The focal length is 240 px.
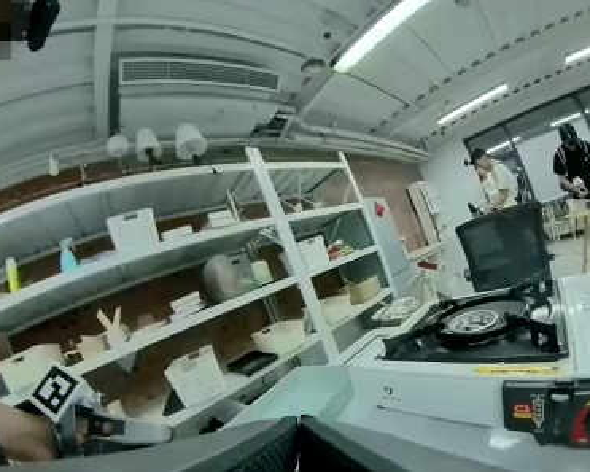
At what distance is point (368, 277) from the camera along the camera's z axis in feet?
7.703

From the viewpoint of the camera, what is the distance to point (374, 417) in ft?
0.855

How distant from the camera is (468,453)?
0.460ft

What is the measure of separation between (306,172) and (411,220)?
2.889 meters

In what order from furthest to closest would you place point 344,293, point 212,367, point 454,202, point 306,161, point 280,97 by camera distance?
point 454,202, point 306,161, point 280,97, point 344,293, point 212,367

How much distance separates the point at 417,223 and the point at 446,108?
2.103m

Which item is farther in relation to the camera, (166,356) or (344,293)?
(344,293)

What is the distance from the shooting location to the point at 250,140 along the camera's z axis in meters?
2.460

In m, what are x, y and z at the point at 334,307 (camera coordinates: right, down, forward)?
(0.282, 0.497, 1.619)

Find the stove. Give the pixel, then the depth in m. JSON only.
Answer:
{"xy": [508, 336], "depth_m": 0.189}

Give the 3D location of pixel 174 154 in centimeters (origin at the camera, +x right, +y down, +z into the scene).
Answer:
(-107.3, -76.4, 208.2)

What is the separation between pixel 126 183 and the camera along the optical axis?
119.3cm

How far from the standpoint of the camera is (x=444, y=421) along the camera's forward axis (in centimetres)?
19.3

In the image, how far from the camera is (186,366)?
0.989m

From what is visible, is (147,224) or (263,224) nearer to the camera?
(147,224)

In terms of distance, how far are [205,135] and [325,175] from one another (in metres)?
1.179

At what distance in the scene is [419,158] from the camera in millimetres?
4853

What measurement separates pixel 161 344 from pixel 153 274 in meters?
0.511
